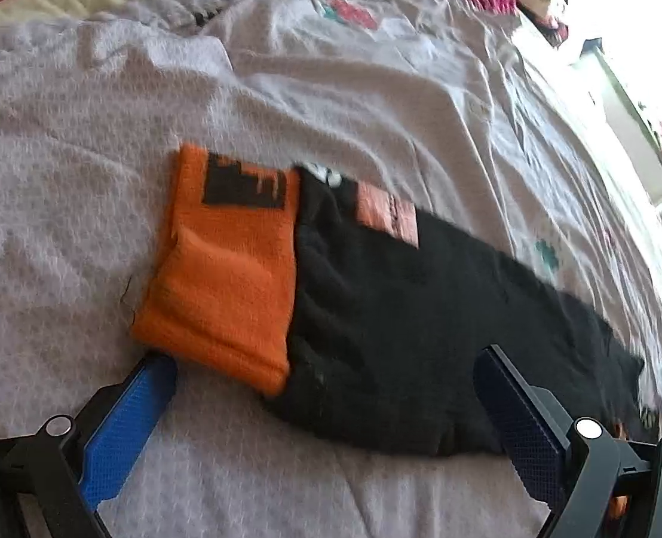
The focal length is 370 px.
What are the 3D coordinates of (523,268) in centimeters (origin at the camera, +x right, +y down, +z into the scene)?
(14.0, 0.1, 24.3)

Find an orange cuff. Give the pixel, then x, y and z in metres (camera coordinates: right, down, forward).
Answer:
[227,270], at (-0.032, 0.001, 0.112)

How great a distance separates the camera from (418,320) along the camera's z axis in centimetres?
16.3

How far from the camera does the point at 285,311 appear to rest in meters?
0.124

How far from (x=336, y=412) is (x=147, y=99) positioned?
0.137 metres

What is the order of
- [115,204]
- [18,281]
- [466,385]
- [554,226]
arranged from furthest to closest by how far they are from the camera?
1. [554,226]
2. [466,385]
3. [115,204]
4. [18,281]

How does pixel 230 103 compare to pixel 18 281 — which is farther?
pixel 230 103

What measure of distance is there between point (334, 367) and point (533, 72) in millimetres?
806

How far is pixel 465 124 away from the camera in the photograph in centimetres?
23.7

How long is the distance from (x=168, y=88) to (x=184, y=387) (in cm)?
11.4

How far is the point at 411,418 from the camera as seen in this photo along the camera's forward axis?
13.7 centimetres

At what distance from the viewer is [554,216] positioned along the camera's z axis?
33.0 cm

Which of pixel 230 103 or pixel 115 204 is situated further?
pixel 230 103

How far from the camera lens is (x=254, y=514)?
3.86 inches

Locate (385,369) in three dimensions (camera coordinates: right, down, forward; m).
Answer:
(0.021, 0.039, 0.140)

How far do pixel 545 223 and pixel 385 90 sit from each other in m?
0.200

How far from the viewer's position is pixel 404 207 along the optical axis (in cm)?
19.3

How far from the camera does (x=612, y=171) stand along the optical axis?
2.482 feet
